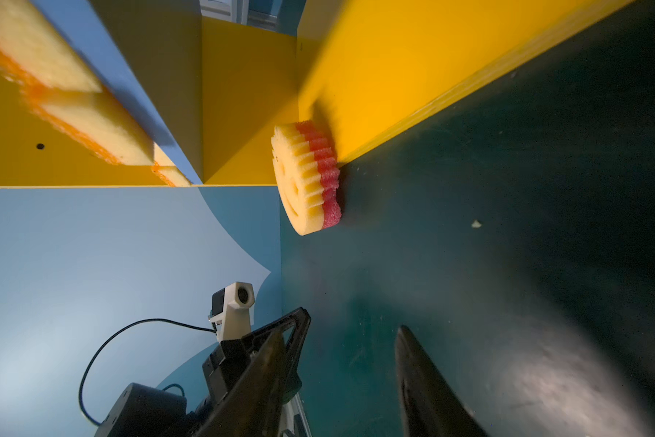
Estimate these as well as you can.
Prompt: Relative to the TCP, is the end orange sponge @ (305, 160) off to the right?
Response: No.

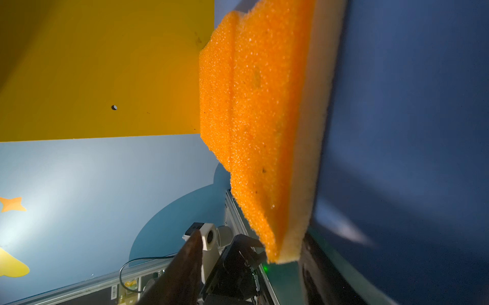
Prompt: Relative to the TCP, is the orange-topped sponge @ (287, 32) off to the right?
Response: Yes.

